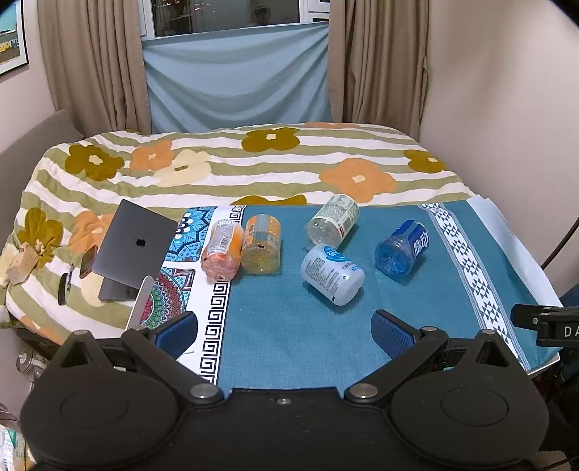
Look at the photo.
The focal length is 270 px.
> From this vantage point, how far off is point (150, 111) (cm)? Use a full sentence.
Along the camera's viewing axis, point (150, 111) is 139 cm out.
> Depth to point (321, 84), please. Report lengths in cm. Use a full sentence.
In camera coordinates, point (321, 84) has a depth of 141 cm.
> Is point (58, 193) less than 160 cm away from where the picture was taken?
yes
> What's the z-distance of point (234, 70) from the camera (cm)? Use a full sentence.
Point (234, 70) appears at a camera distance of 131 cm.
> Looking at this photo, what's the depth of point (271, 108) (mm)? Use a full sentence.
Point (271, 108) sits 1500 mm from the camera.
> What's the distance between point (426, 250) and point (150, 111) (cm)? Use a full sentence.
A straight line from point (426, 250) to point (150, 111) would be 170 cm long.
